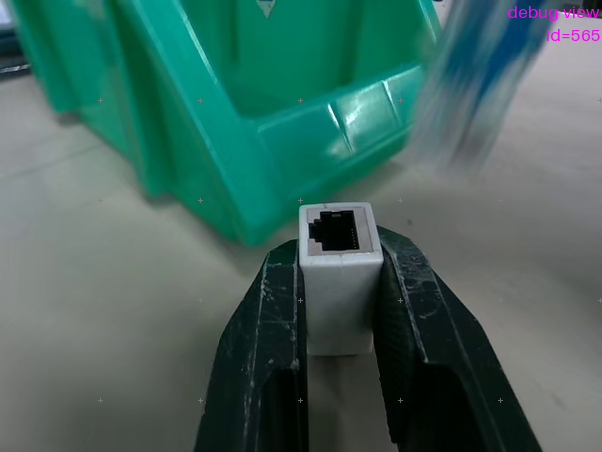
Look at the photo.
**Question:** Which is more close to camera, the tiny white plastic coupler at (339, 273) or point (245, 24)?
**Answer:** the tiny white plastic coupler at (339, 273)

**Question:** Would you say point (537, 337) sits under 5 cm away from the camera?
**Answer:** no

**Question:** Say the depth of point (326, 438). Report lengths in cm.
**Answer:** 7.4 cm

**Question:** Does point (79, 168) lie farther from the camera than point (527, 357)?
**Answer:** yes

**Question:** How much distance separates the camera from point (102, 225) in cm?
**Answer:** 12.8 cm

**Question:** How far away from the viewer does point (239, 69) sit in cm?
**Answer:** 20.5 cm

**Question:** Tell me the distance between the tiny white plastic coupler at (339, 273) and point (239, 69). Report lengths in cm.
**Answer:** 16.6 cm

